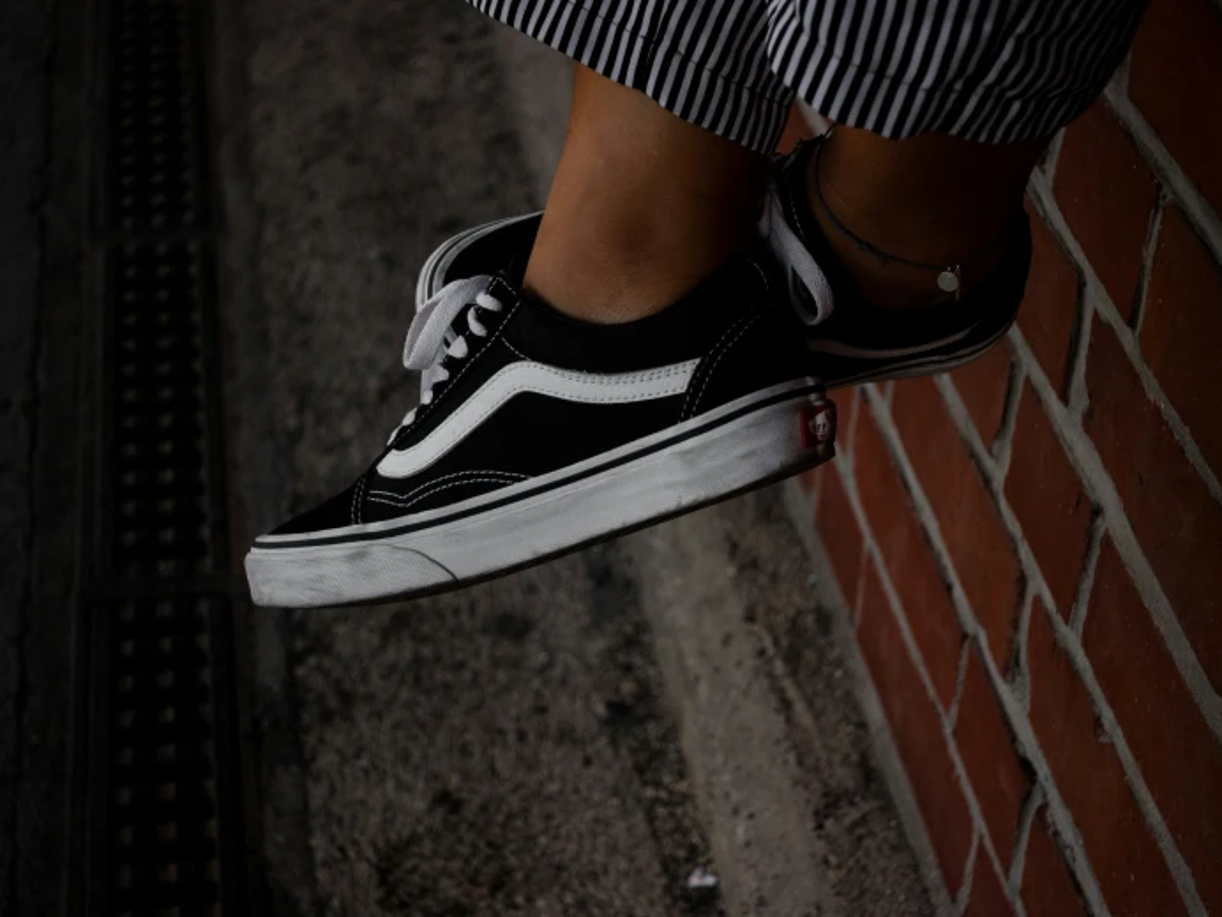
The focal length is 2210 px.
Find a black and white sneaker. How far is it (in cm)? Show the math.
Pixel: (553, 428)
Edges: (246, 560), (797, 333)
Size in the image = √((797 - 246)² + (560 - 333)²) = 596 px
Actual size ≈ 25.9 cm
Depth = focal length × actual size / size in the image = 2210 × 25.9 / 596 = 96.0 cm
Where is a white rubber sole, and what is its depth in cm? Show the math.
Pixel: (543, 516)
Edges: (251, 596), (829, 437)
Size in the image = √((829 - 251)² + (596 - 437)²) = 599 px
Actual size ≈ 25.8 cm
Depth = focal length × actual size / size in the image = 2210 × 25.8 / 599 = 95.2 cm
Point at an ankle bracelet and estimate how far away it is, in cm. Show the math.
Pixel: (880, 253)
Edges: (807, 163), (959, 280)
Size in the image = √((959 - 807)² + (280 - 163)²) = 192 px
Actual size ≈ 7.9 cm
Depth = focal length × actual size / size in the image = 2210 × 7.9 / 192 = 90.9 cm
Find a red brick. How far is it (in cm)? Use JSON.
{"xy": [1185, 541], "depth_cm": 93.2}
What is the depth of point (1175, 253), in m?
0.925
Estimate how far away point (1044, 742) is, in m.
1.103
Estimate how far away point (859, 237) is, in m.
0.913
